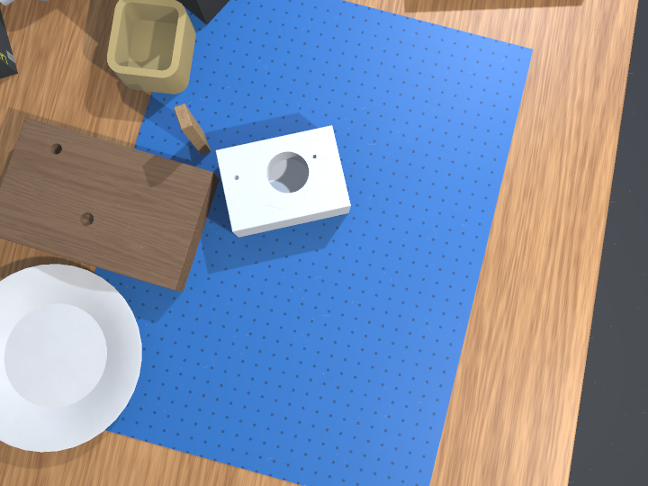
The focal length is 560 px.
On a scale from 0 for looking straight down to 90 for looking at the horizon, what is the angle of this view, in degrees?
6
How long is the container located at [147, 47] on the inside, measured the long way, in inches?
2.8
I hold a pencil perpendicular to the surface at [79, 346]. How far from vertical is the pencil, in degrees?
0
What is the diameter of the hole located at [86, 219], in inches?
0.5
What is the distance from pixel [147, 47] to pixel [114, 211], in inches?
7.5
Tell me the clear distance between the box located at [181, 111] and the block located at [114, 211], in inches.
0.8
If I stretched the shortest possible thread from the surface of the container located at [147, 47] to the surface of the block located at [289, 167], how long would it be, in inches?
3.6
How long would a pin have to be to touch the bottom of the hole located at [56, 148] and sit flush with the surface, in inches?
0.7
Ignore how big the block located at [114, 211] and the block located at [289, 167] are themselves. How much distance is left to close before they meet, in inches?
0.3
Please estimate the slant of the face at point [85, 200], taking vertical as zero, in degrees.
90
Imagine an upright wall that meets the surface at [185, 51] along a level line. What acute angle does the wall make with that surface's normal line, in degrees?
90
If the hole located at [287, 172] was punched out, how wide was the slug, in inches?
1.7
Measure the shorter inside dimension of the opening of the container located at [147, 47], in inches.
2.3
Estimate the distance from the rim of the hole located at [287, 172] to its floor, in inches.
1.1
